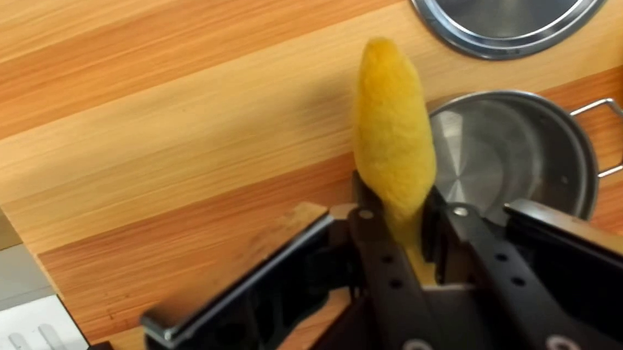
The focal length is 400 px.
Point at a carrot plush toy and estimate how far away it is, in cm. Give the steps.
Position in the image: (395, 125)
Edge pixels: (356, 166), (435, 156)
Apparent span = sqrt((435 - 356)^2 + (166 - 156)^2) = 80 px
Actual span: about 2.8 cm
Distance = focal length * actual span / apparent span = 400 * 2.8 / 80 = 14.0 cm
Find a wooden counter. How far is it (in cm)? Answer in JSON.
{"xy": [168, 114], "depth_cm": 19.0}
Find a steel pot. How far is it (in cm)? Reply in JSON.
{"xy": [590, 175], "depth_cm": 18.5}
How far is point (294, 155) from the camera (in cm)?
20.0
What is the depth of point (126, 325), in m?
0.227
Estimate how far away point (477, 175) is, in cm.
19.6
